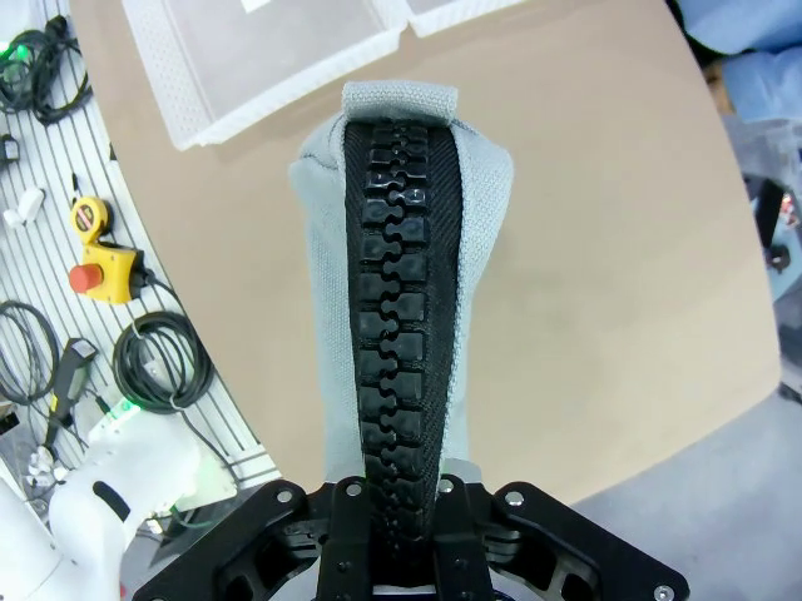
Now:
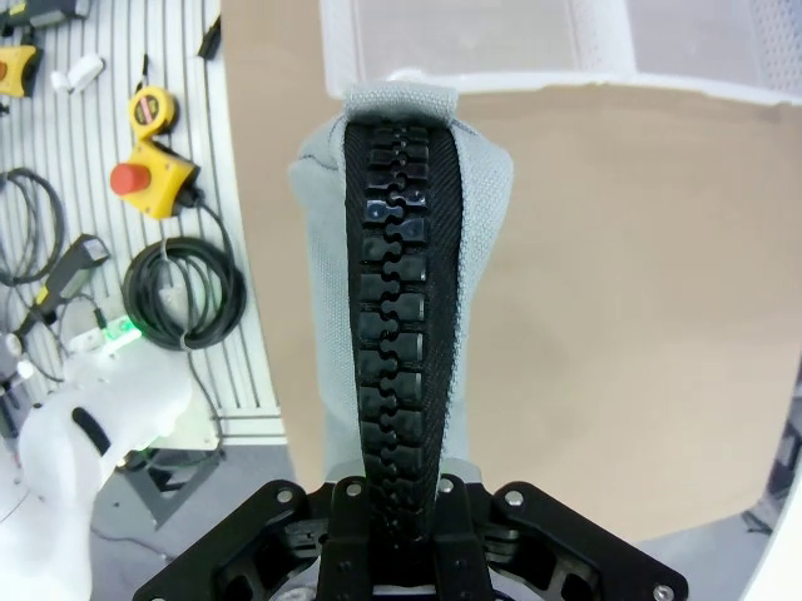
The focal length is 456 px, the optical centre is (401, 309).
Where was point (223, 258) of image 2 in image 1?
[184, 321]
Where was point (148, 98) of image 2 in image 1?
[83, 207]
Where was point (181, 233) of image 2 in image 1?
[145, 311]
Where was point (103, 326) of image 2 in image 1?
[107, 410]
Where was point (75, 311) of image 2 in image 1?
[84, 407]
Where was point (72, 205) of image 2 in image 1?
[56, 319]
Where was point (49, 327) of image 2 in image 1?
[68, 429]
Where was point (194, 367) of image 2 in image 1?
[192, 423]
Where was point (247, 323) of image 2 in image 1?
[223, 371]
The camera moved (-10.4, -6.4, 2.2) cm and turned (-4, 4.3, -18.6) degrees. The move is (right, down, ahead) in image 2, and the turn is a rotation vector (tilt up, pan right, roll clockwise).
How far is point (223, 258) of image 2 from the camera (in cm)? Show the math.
Match in image 1: (184, 321)
Lens distortion: too large to triangulate
Estimated depth ≈ 52.9 cm
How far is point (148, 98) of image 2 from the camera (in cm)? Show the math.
Match in image 1: (83, 207)
Lens distortion: too large to triangulate
Estimated depth ≈ 44.7 cm
